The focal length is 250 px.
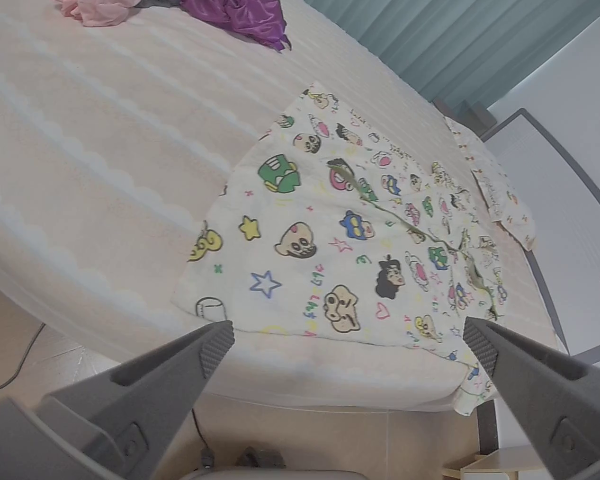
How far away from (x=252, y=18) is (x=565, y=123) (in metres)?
1.651

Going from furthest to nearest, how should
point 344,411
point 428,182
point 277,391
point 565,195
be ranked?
point 565,195
point 344,411
point 428,182
point 277,391

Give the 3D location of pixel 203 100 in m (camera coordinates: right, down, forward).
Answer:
(-0.127, -0.168, 0.270)

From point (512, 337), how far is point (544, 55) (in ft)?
7.430

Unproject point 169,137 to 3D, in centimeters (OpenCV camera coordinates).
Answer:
(-13.4, -9.6, 22.3)

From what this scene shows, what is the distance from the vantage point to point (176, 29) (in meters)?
0.299

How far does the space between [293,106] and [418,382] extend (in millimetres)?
435

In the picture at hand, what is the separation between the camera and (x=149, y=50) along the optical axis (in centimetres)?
25.3

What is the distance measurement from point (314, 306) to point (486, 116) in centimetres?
191.0

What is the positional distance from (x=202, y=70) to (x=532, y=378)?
1.384 ft

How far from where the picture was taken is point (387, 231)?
333 mm

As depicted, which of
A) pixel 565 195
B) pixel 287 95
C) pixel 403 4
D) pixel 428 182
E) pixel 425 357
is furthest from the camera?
pixel 403 4

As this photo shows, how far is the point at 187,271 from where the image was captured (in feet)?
0.604

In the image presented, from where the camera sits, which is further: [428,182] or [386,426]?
[386,426]

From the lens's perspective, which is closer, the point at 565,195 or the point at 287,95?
the point at 287,95

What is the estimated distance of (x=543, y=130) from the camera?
2.889 ft

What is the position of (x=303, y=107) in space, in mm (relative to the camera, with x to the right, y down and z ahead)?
(0, -219, 373)

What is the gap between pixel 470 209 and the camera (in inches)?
21.10

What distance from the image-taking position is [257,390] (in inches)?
9.16

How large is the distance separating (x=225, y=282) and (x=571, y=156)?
156.1 centimetres

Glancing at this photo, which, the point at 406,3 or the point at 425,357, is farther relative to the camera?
the point at 406,3

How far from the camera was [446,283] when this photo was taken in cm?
34.8

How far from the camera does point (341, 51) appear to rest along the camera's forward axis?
0.726 m
